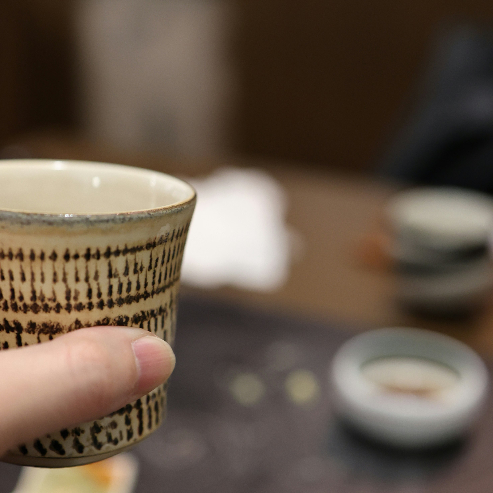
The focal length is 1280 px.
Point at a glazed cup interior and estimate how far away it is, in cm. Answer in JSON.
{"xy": [58, 188], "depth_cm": 38.1}
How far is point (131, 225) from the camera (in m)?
0.327
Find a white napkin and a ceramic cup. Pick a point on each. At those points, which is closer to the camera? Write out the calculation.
White napkin: at (237, 232), depth ≈ 79.9 cm
Ceramic cup: at (57, 270), depth ≈ 32.5 cm
Depths: 32.5 < 79.9
Closer to the camera: ceramic cup
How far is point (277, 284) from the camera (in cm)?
72.4
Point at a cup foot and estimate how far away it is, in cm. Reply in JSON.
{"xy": [60, 462], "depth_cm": 33.8}
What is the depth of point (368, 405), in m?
0.526
